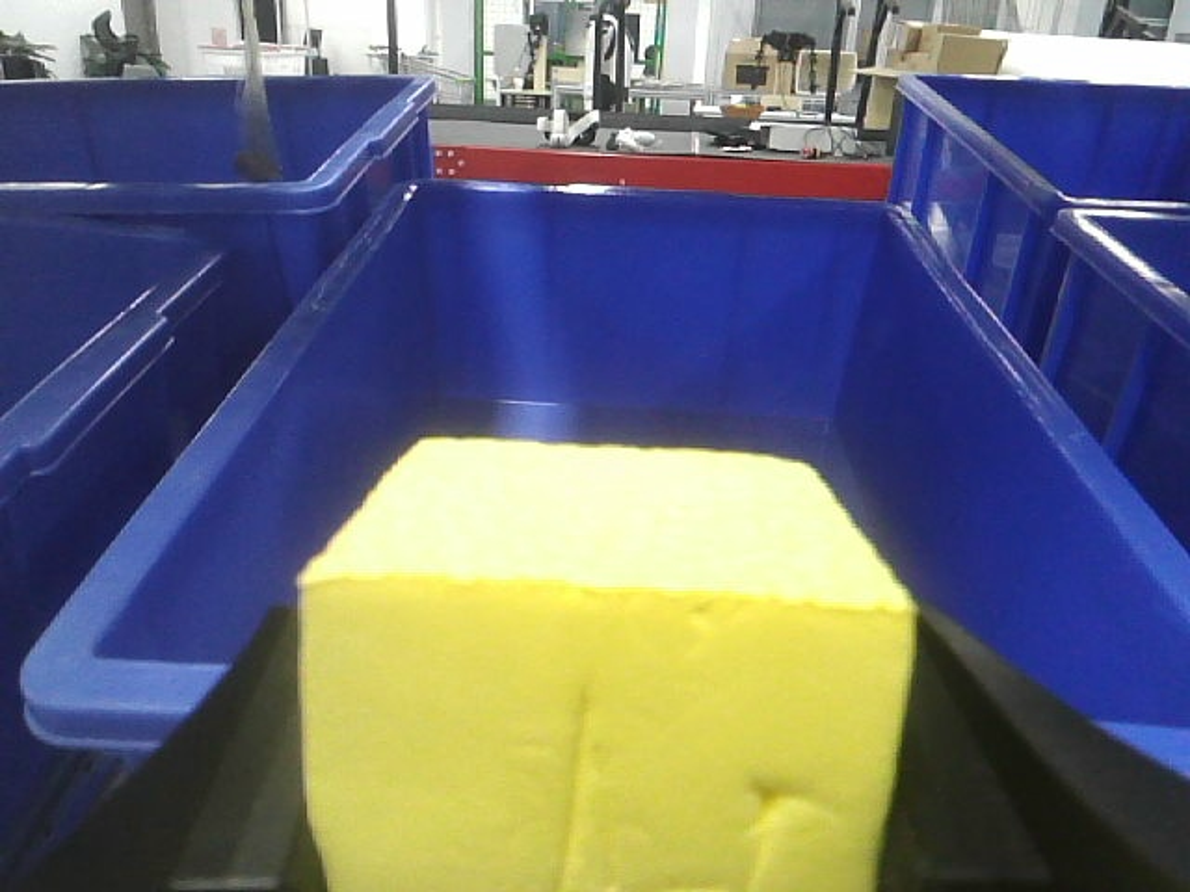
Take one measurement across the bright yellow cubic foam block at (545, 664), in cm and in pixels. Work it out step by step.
Physical size: about 5.2 cm
Edges: (298, 664), (912, 664)
Size in pixels = 912 - 298 = 614 px
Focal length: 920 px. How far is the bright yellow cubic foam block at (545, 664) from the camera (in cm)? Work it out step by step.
Distance from the camera = focal length * physical size / size in pixels = 920 * 5.2 / 614 = 7.8 cm
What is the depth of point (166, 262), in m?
0.519
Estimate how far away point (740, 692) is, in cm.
7.6
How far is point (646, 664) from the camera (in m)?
0.075
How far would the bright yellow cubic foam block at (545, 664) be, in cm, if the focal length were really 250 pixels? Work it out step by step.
Distance from the camera = focal length * physical size / size in pixels = 250 * 5.2 / 614 = 2.1 cm
